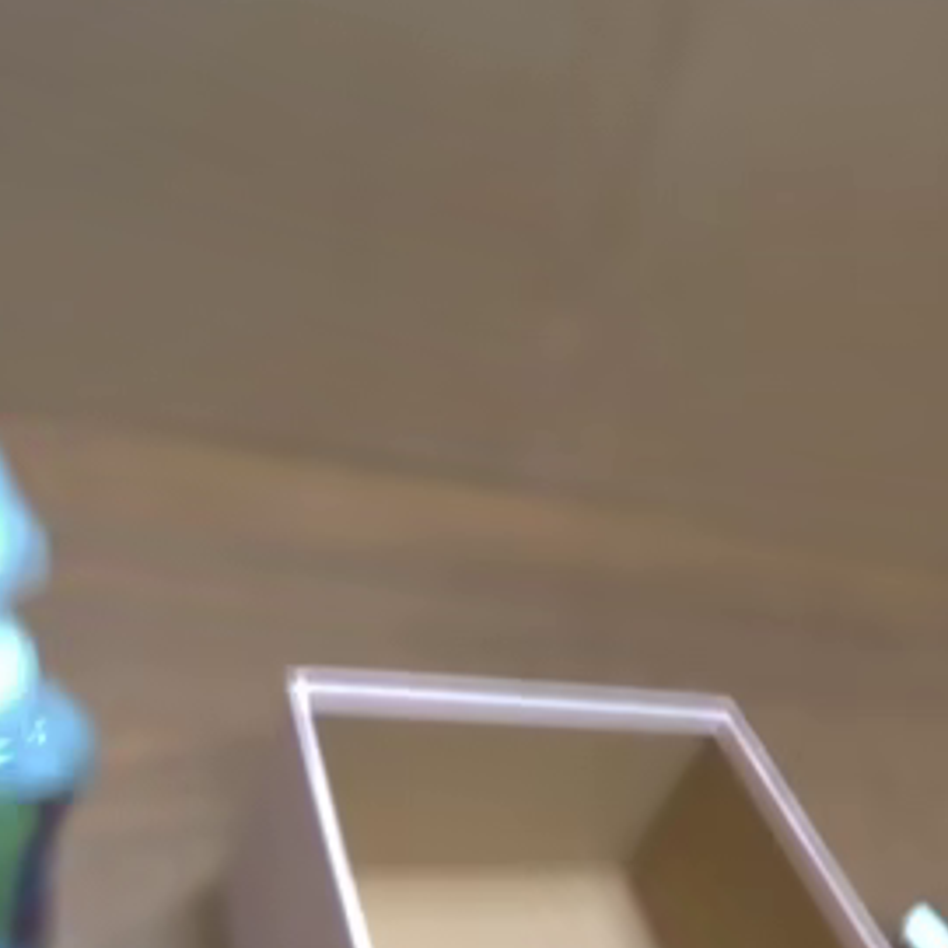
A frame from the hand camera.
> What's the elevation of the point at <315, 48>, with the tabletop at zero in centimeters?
22.6
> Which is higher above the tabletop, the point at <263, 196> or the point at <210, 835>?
point at <263, 196>
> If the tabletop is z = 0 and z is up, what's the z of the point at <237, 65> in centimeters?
20.7
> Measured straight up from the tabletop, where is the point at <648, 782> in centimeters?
6.5
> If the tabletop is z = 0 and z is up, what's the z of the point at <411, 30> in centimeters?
24.9
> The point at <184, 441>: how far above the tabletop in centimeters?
0.0
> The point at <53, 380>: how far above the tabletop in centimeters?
1.7
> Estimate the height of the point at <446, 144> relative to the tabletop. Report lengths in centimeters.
20.0
